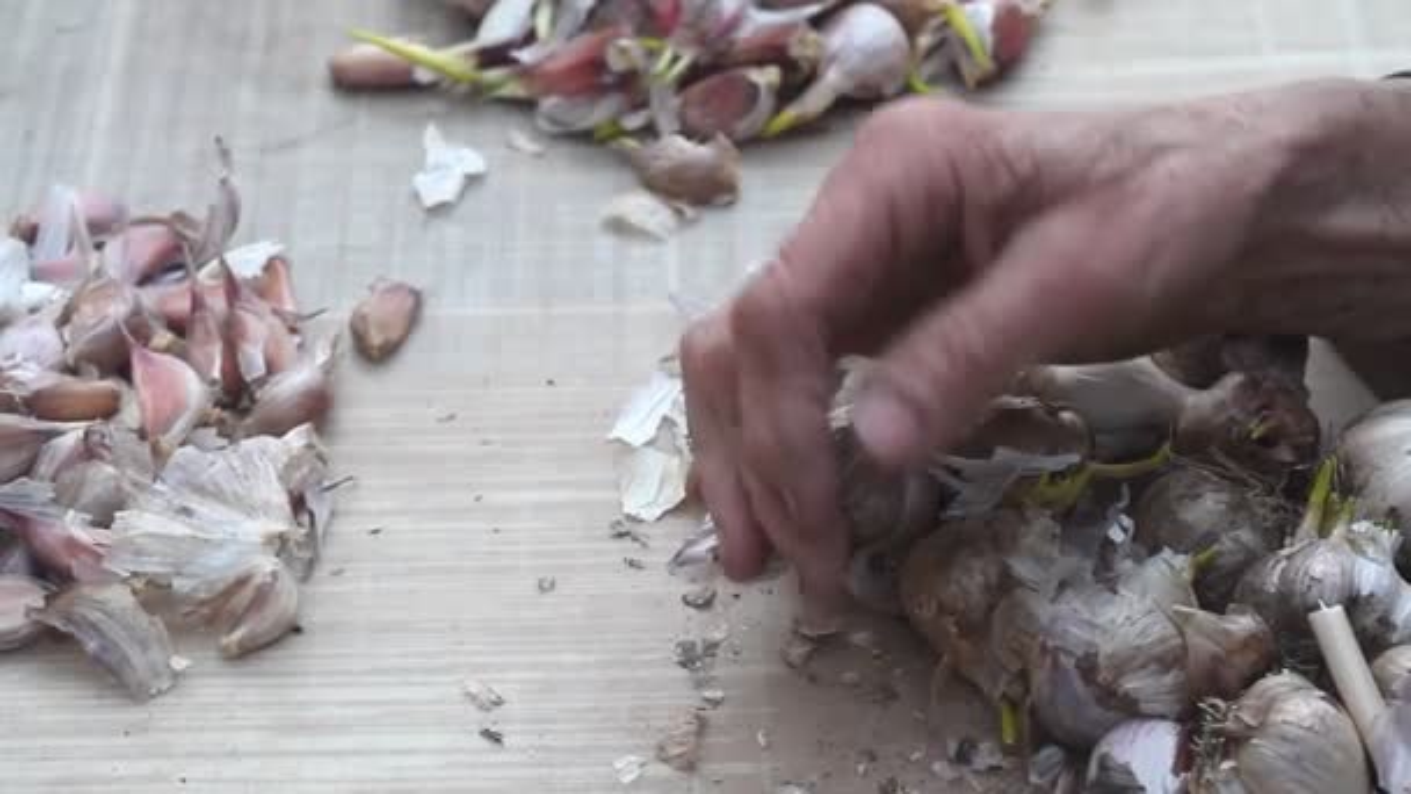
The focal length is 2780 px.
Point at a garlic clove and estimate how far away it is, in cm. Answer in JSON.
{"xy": [114, 634], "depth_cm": 56.0}
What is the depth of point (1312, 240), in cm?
54.7
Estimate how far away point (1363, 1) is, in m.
0.697
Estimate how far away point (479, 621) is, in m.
0.574
